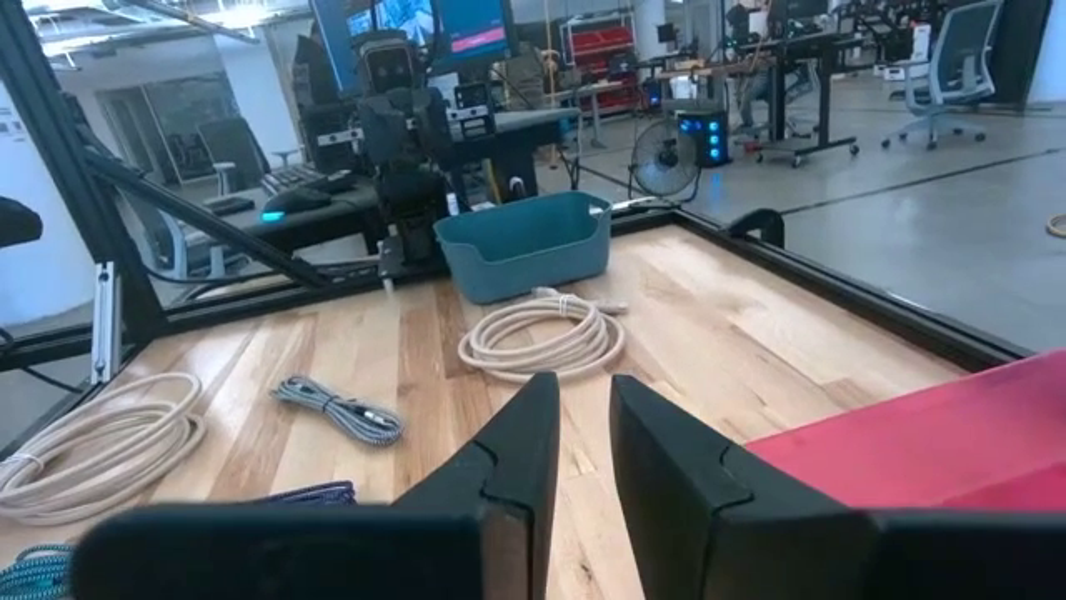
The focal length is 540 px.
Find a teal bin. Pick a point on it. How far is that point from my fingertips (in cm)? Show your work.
Where the fingertips would meet: pixel (587, 397), depth ≈ 10.9 cm
Teal bin: pixel (490, 235), depth ≈ 71.3 cm
Ahead = object depth - fingertip depth = 71.3 - 10.9 = 60.4 cm
Right of the fingertips ≈ -6.9 cm
Down from the fingertips ≈ -11.0 cm
Total distance = √(ahead² + right² + down²) = √(60.4² + (-6.9)² + (-11.0)²) = 61.8 cm
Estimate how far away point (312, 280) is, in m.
0.71
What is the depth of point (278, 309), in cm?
70.9
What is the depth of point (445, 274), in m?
0.73
